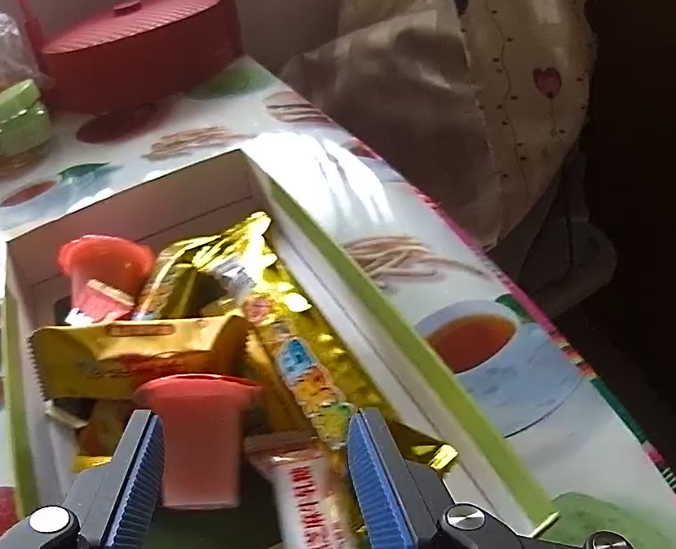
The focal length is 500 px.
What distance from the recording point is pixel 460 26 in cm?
55.2

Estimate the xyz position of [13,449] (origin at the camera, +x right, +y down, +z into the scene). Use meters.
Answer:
(-0.113, 0.063, 0.142)

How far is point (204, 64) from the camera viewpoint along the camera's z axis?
472 mm

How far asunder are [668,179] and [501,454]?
0.748 m

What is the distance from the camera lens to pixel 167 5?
463mm

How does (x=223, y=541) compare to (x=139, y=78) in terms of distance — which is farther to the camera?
(x=139, y=78)

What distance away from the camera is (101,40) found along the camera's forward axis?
40.4cm

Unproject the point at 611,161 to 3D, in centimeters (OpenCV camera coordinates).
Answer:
(45.7, -18.5, 72.7)

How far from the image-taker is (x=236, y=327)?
0.584ft

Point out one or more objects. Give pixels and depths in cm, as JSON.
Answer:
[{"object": "gold wrappers", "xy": [140, 357], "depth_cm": 16.1}, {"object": "pink-and-white wrapped bar", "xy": [320, 541], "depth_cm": 13.5}, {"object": "coral jelly cup", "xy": [201, 439], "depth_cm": 15.1}]

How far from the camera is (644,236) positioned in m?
0.748

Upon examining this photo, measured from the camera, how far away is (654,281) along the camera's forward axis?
2.484 feet

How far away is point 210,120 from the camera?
0.393m

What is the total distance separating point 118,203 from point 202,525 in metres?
0.179

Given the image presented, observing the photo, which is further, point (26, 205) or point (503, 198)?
point (503, 198)

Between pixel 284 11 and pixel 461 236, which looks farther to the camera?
pixel 284 11

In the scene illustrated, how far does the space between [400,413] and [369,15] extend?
0.656 m

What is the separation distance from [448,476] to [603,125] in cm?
72.1
